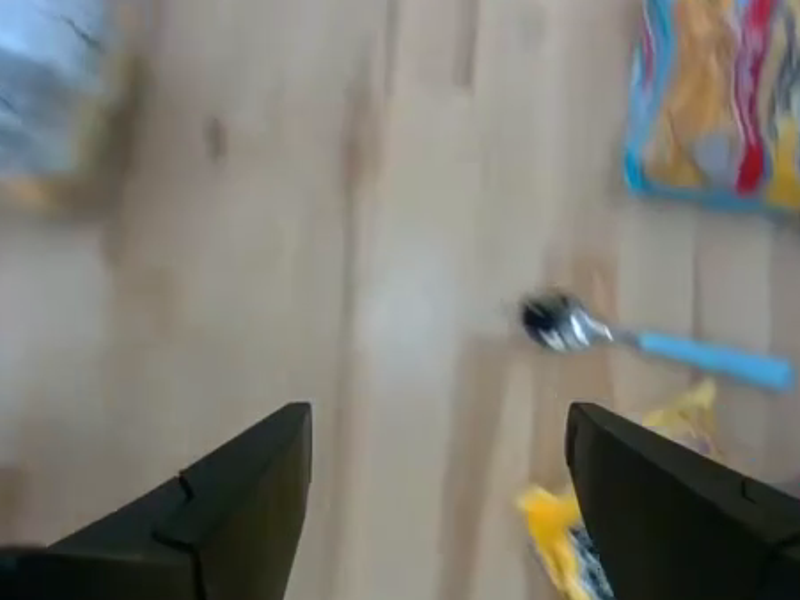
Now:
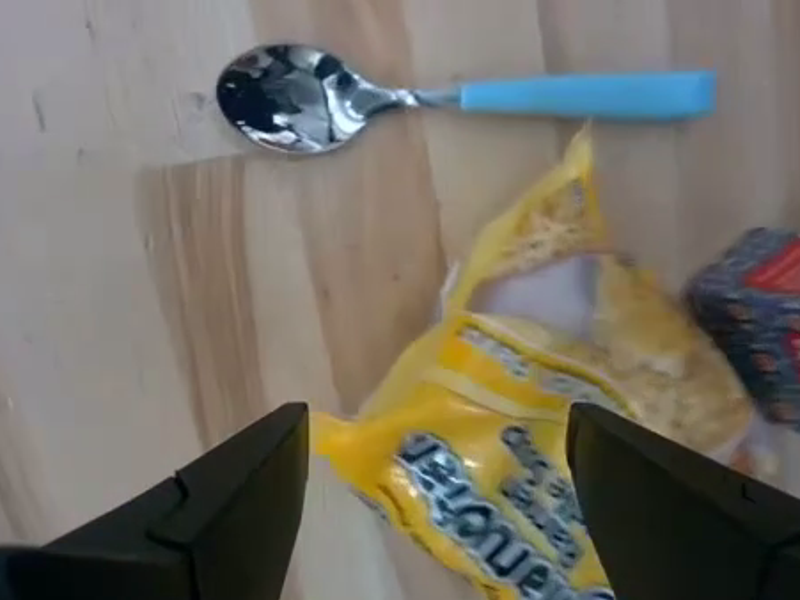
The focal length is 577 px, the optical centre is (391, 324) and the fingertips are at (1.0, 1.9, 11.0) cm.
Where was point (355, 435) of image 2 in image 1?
[555, 509]
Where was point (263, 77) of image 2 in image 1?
[543, 303]
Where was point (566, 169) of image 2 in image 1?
[696, 398]
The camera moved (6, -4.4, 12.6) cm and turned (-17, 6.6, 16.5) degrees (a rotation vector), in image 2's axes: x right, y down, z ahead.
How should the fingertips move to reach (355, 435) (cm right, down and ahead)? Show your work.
In image 1: (555, 509)
Lens distortion: small
Without the rotation = (555, 509) rotated by (17, -6.6, -16.5) degrees = (500, 291)
Disparity in x = 500 - 355 = 145 px
Pixels from centre = 500 - 391 = 109 px
Depth = (focal length * move right - pixels from centre * move ahead) / disparity = (577 * 6 - 109 * 12.6) / 145 = (3462 - 1373.4) / 145 = 2088.6 / 145 = 14.4 cm
Right of the camera = (x - centre x) * depth / focal length = (355 - 391) * 14.4 / 577 = -0.9 cm
Down from the camera = (y - centre y) * depth / focal length = (435 - 324) * 14.4 / 577 = 2.8 cm
Offset = (right, down, depth) - fingertips = (-0.9, 2.8, 14.4) - (1.0, 1.9, 11.0) = (-1.9, 0.9, 3.4) cm
Would the fingertips close on that exact spot? no
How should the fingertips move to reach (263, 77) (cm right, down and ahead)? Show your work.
In image 1: (543, 303)
Lens distortion: small
Without the rotation = (543, 303) rotated by (17, -6.6, -16.5) degrees = (444, 93)
Disparity in x = 444 - 263 = 181 px
Pixels from centre = 444 - 391 = 53 px
Depth = (focal length * move right - pixels from centre * move ahead) / disparity = (577 * 6 - 53 * 12.6) / 181 = (3462 - 667.8) / 181 = 2794.2 / 181 = 15.4 cm
Right of the camera = (x - centre x) * depth / focal length = (263 - 391) * 15.4 / 577 = -3.4 cm
Down from the camera = (y - centre y) * depth / focal length = (77 - 324) * 15.4 / 577 = -6.6 cm
Offset = (right, down, depth) - fingertips = (-3.4, -6.6, 15.4) - (1.0, 1.9, 11.0) = (-4.4, -8.5, 4.4) cm
Would the fingertips close on that exact spot? no
